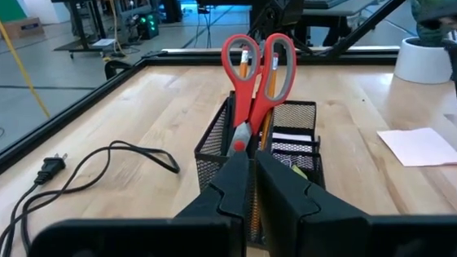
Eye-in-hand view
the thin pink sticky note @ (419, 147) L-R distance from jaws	Right by 25.4 centimeters.
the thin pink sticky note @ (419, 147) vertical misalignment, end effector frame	Down by 10.8 centimeters.
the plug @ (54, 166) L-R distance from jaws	Left by 23.7 centimeters.
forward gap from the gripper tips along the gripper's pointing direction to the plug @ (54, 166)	20.7 centimeters.
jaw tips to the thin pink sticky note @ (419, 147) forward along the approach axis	22.1 centimeters.
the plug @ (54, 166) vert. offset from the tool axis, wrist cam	Down by 13.0 centimeters.
